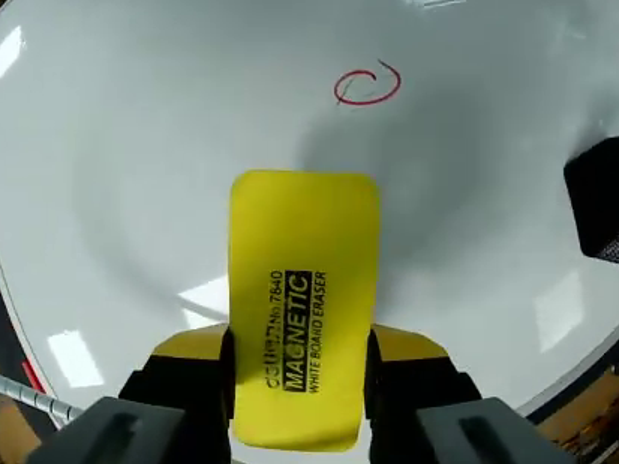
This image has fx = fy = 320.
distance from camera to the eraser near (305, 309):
93mm
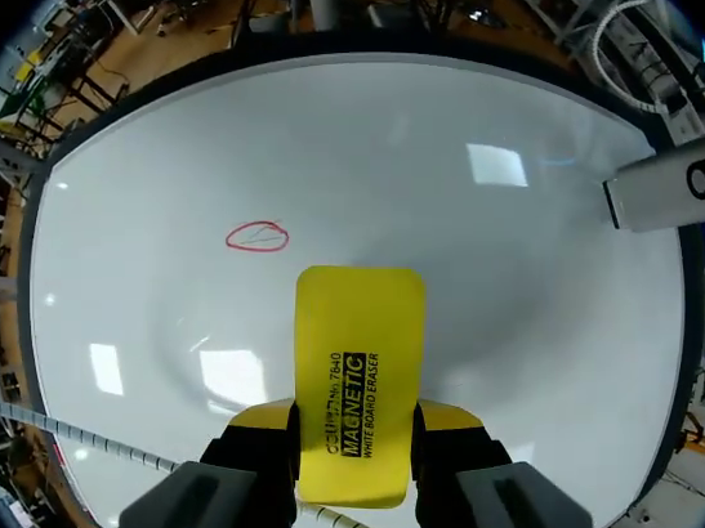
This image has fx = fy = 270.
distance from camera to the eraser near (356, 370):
88mm
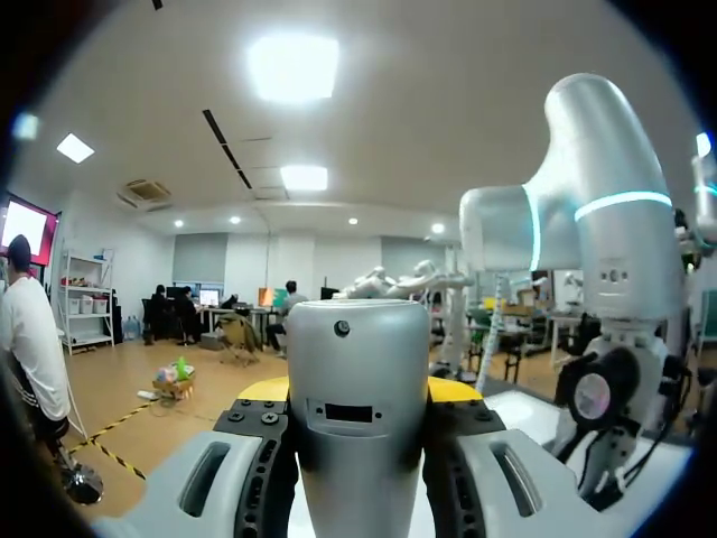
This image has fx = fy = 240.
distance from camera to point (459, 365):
2089mm
